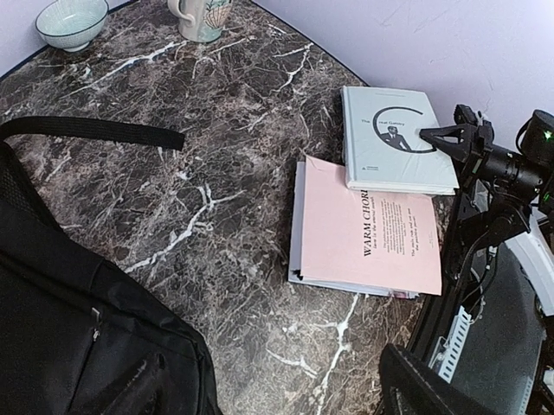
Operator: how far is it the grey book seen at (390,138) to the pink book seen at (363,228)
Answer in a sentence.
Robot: The Euclidean distance from the grey book seen at (390,138) to the pink book seen at (363,228) measures 14.2 centimetres.
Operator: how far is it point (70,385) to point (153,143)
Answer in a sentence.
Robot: The Euclidean distance from point (70,385) to point (153,143) measures 28.0 centimetres.
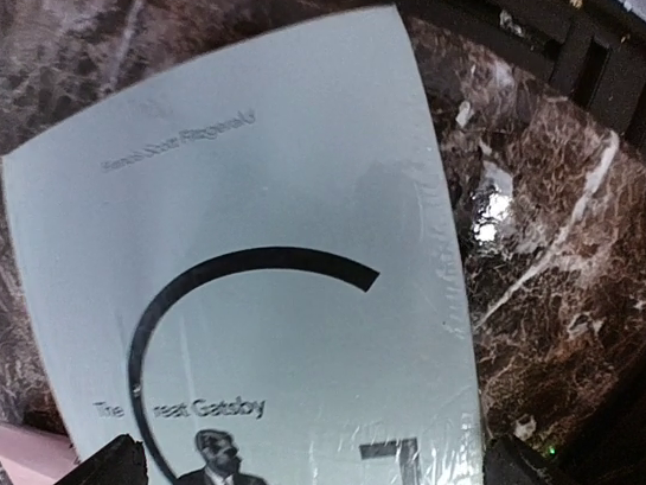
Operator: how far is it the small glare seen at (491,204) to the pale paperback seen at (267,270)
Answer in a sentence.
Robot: The Euclidean distance from the small glare seen at (491,204) to the pale paperback seen at (267,270) measures 7.5 centimetres.
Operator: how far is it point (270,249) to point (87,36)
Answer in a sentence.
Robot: The Euclidean distance from point (270,249) to point (87,36) measures 11.0 centimetres.
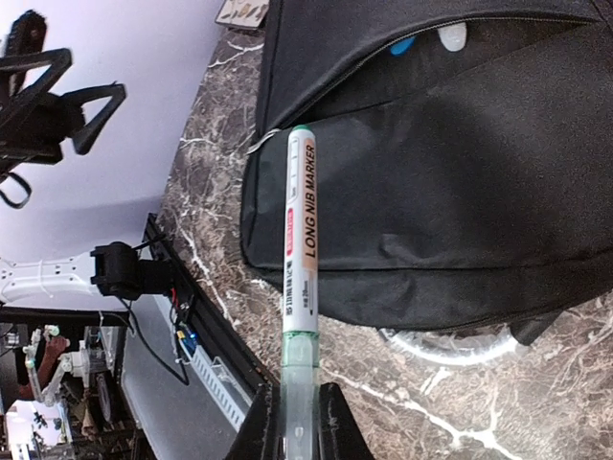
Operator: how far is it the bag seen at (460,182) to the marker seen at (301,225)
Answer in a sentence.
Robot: The Euclidean distance from the bag seen at (460,182) to the marker seen at (301,225) measures 9.9 centimetres.
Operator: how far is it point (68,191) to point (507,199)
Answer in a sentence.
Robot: The Euclidean distance from point (68,191) to point (507,199) measures 72.3 centimetres.
